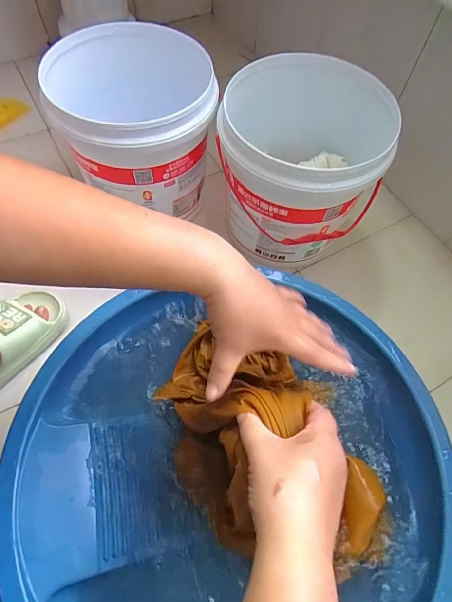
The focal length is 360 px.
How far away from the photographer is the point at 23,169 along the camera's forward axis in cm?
25.4

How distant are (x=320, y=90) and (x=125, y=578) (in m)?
0.719

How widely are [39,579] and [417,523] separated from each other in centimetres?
40.0

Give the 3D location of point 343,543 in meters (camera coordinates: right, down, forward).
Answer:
(0.128, 0.266, 0.394)

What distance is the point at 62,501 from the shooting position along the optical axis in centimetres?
39.3

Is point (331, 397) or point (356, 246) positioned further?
point (356, 246)

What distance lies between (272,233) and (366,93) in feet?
0.881

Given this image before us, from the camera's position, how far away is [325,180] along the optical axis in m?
0.479

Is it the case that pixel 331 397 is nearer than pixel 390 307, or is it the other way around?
pixel 331 397

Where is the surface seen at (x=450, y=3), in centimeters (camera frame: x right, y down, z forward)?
(33.7, -44.8, 54.0)

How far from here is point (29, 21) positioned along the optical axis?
0.905 metres

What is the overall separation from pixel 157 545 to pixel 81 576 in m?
0.077

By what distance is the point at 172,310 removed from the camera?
0.503m

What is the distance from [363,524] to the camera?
1.316ft

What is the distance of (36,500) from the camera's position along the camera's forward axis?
0.387 metres

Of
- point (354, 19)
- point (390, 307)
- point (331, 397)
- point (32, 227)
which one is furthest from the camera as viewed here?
point (354, 19)

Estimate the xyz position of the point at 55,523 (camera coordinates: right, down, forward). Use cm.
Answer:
(-18.1, 23.6, 38.1)

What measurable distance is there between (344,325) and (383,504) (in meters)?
0.218

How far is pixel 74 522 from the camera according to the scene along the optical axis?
0.386 meters

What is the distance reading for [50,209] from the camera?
24.7cm

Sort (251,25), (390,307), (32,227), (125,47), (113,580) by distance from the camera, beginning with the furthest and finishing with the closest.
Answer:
(251,25), (390,307), (125,47), (113,580), (32,227)

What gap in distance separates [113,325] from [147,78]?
48.0 centimetres

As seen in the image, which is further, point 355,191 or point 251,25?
point 251,25
